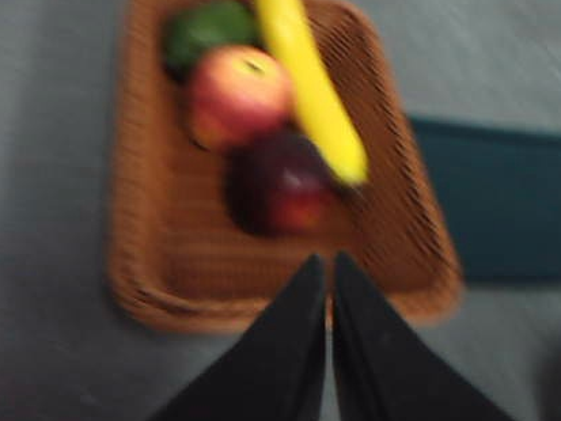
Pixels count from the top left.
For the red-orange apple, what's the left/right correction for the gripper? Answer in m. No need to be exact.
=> 0.06 m left
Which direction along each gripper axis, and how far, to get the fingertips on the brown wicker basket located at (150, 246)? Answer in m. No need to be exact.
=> 0.10 m left / 0.11 m down / 0.18 m forward
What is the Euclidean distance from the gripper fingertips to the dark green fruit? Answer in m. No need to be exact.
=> around 0.34 m
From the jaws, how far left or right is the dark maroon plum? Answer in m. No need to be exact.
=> 0.03 m left
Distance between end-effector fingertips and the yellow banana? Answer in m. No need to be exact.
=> around 0.34 m
